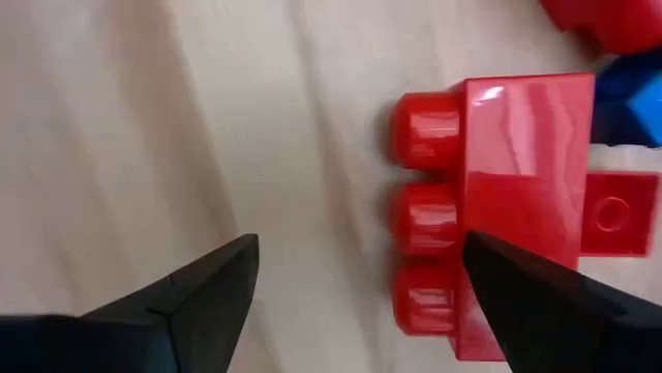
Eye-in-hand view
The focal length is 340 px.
(1) Which of the spot at pixel (x=658, y=102) or the spot at pixel (x=141, y=278) is the shorter distance from the camera?
Solution: The spot at pixel (x=658, y=102), by the look of it.
(2) Where along the depth axis is the spot at pixel (x=631, y=281), counting from the camera?
Solution: I'd say 0.145 m.
(3) If I'm looking through this camera, how far away is the spot at pixel (x=238, y=233)?
Solution: Somewhere near 0.136 m.
(4) Compared with the spot at pixel (x=153, y=246), is the spot at pixel (x=483, y=96) farther from the camera?
Solution: no
(5) Looking at this photo, what's the depth of the spot at pixel (x=266, y=279)?
Solution: About 0.140 m from the camera.
(6) Estimate the true distance between the spot at pixel (x=266, y=279) and the spot at pixel (x=153, y=246).
Solution: I get 0.048 m.
